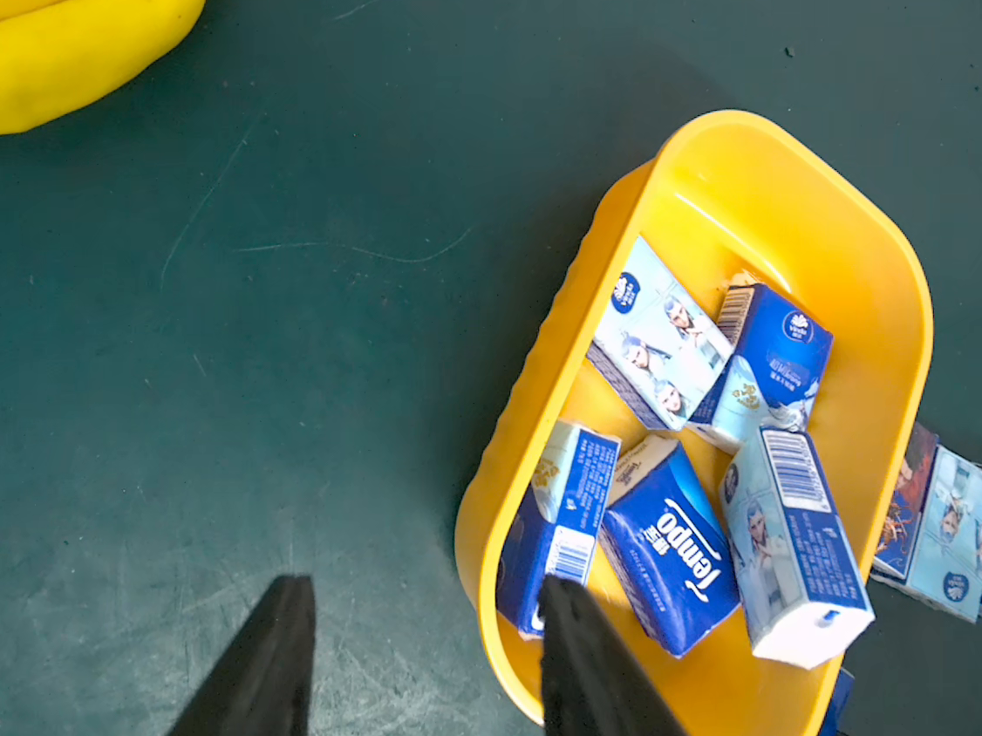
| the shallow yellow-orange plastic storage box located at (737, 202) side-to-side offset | right: 15.8 centimeters |
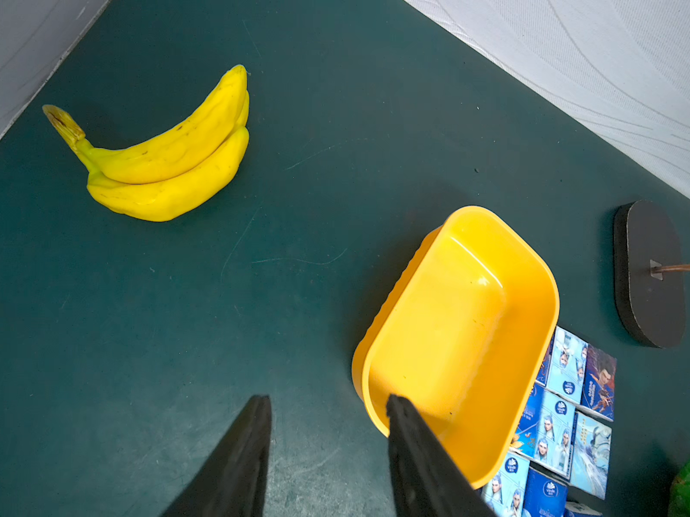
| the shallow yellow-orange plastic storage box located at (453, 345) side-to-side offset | right: 14.5 centimeters |
